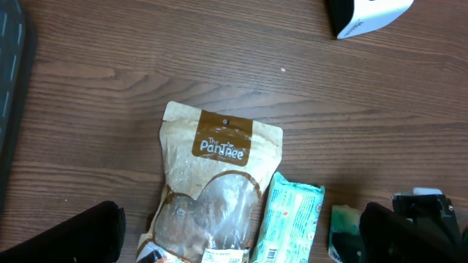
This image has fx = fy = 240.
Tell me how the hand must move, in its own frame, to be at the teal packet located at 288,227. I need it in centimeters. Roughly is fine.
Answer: The TCP reaches the teal packet located at 288,227 after a tool-frame translation of 7 centimetres to the right, 17 centimetres down and 15 centimetres forward.
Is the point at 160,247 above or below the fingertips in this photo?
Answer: The point at 160,247 appears below the fingertips in the photo.
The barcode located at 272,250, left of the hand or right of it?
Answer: Relative to the end effector, the barcode located at 272,250 falls on the right.
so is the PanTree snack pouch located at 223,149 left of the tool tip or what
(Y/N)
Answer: Y
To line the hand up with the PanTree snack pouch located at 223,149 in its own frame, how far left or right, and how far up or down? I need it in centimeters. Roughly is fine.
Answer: The sideways and vertical offset from the gripper's axis to the PanTree snack pouch located at 223,149 is 1 centimetre to the left and 7 centimetres down.
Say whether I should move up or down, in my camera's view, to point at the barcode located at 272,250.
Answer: In the camera picture, the jaws need to travel toward the barcode located at 272,250 by going down.
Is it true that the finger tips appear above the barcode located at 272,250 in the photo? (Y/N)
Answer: Y.
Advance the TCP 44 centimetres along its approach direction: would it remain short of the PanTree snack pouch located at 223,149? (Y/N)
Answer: N
